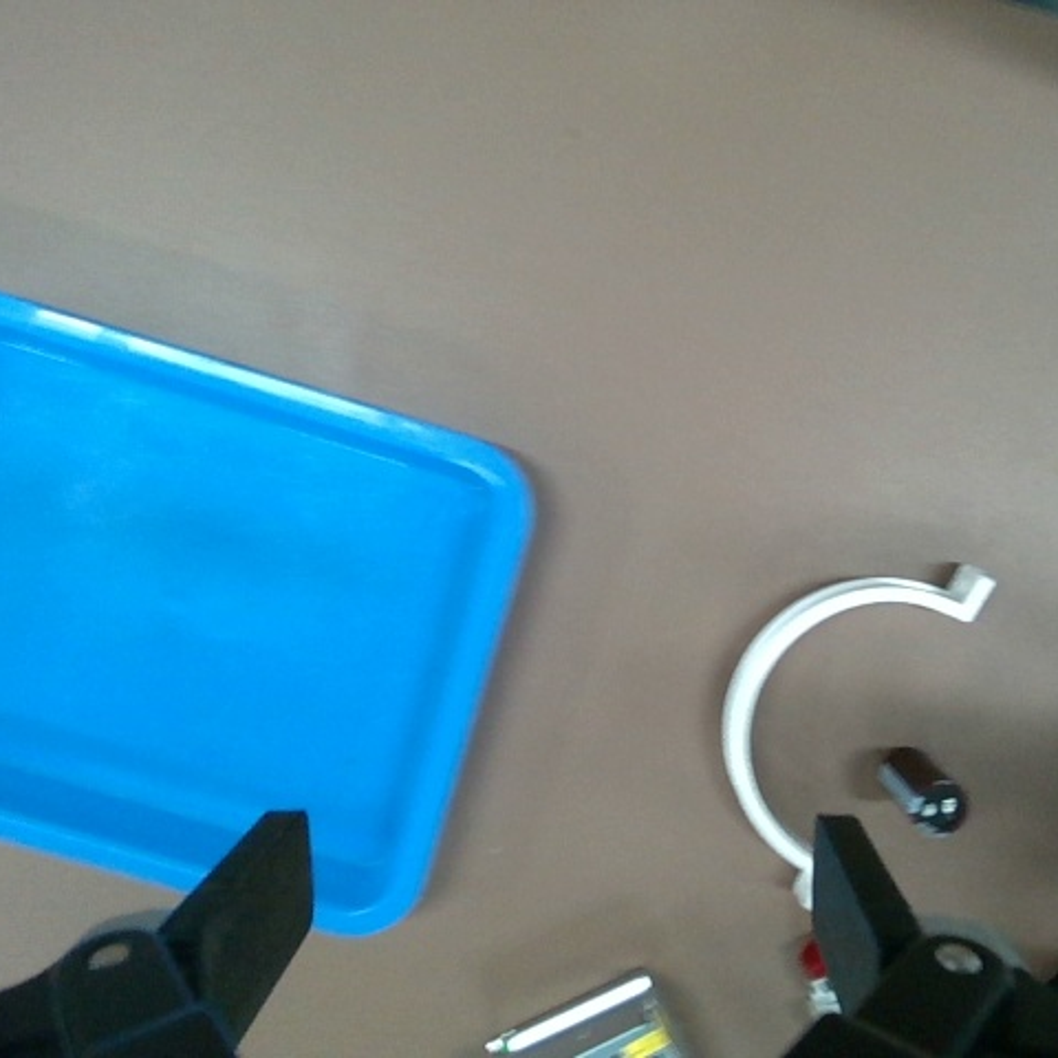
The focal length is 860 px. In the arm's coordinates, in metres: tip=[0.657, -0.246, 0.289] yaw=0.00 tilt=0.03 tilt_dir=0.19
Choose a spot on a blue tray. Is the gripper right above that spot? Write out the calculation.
Blue tray: pixel (208, 585)
Going straight down, the gripper lands at: (580, 612)
Error right in the picture ≈ -0.194 m
Error up in the picture ≈ 0.019 m
Picture right, in the arm's axes = (cos(yaw), sin(yaw)) = (cos(0.00), sin(0.00)) = (1.000, 0.000)
Picture up, in the arm's axes = (-sin(yaw), cos(yaw)) = (0.000, 1.000)
Move = error right × picture right + error up × picture up = -0.194 × (1.000, 0.000) + 0.019 × (0.000, 1.000) = (-0.194, 0.019) m
Goal = tip + move = (0.657, -0.246) + (-0.194, 0.019) = (0.463, -0.227) m
Distance to move = √((-0.194)² + 0.019²) = 0.195 m
Lined up (within 0.02 m)? 0.195 ≥ 0.02, so no
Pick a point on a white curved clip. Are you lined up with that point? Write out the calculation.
White curved clip: pixel (964, 596)
Going straight down, the gripper lands at: (580, 612)
Error right in the picture ≈ 0.195 m
Error up in the picture ≈ 0.007 m
Picture right, in the arm's axes = (cos(yaw), sin(yaw)) = (cos(0.00), sin(0.00)) = (1.000, 0.000)
Picture up, in the arm's axes = (-sin(yaw), cos(yaw)) = (0.000, 1.000)
Move = error right × picture right + error up × picture up = 0.195 × (1.000, 0.000) + 0.007 × (0.000, 1.000) = (0.195, 0.007) m
Goal = tip + move = (0.657, -0.246) + (0.195, 0.007) = (0.852, -0.239) m
Distance to move = √(0.195² + 0.007²) = 0.195 m
Lined up (within 0.02 m)? 0.195 ≥ 0.02, so no
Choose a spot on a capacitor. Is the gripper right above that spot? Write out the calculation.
Capacitor: pixel (924, 792)
Going straight down, the gripper lands at: (580, 612)
Error right in the picture ≈ 0.168 m
Error up in the picture ≈ -0.087 m
Picture right, in the arm's axes = (cos(yaw), sin(yaw)) = (cos(0.00), sin(0.00)) = (1.000, 0.000)
Picture up, in the arm's axes = (-sin(yaw), cos(yaw)) = (0.000, 1.000)
Move = error right × picture right + error up × picture up = 0.168 × (1.000, 0.000) + (-0.087) × (0.000, 1.000) = (0.168, -0.087) m
Goal = tip + move = (0.657, -0.246) + (0.168, -0.087) = (0.825, -0.333) m
Distance to move = √(0.168² + (-0.087)²) = 0.189 m
Lined up (within 0.02 m)? 0.189 ≥ 0.02, so no
